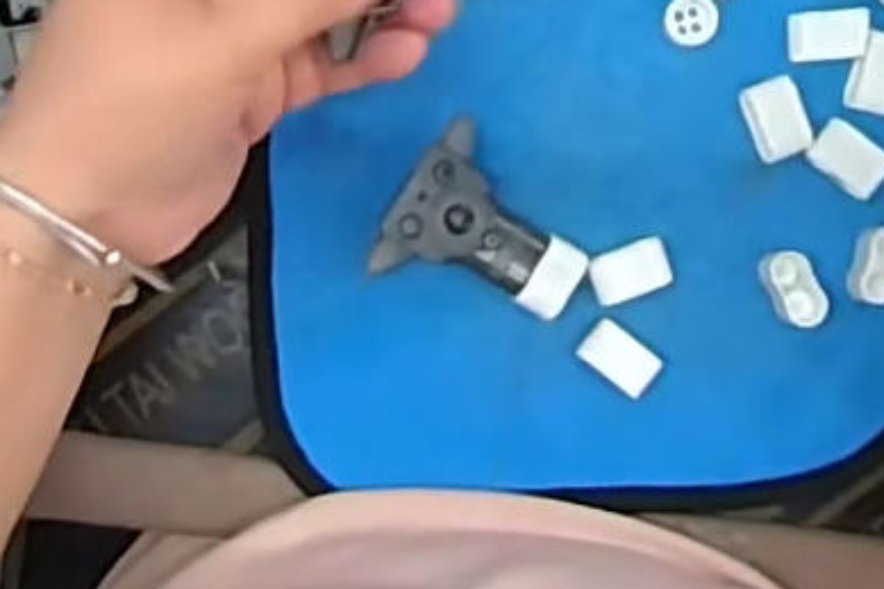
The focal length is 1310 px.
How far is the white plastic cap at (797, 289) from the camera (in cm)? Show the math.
Edges: (774, 252), (813, 329)
Physical span ≈ 2.8 cm
Span in the image = √((813 - 774)² + (329 - 252)²) = 86 px
Distance = focal length · physical span / span in the image = 1310 · 2.8 / 86 = 42.7 cm
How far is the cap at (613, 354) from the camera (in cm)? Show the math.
Edges: (586, 333), (652, 384)
Physical span ≈ 2.7 cm
Span in the image = √((652 - 586)² + (384 - 333)²) = 83 px
Distance = focal length · physical span / span in the image = 1310 · 2.7 / 83 = 42.6 cm
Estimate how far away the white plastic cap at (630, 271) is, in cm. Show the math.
Edges: (592, 288), (669, 258)
Physical span ≈ 2.7 cm
Span in the image = √((669 - 592)² + (288 - 258)²) = 83 px
Distance = focal length · physical span / span in the image = 1310 · 2.7 / 83 = 42.6 cm
